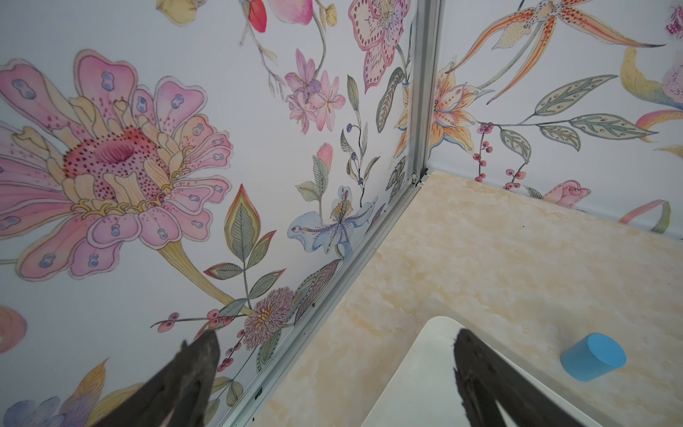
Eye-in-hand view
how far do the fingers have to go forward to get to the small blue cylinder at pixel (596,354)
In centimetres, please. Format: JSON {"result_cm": 8.8}
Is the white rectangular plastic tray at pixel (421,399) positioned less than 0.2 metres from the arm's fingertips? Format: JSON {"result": false}
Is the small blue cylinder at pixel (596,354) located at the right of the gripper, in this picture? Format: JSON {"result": true}
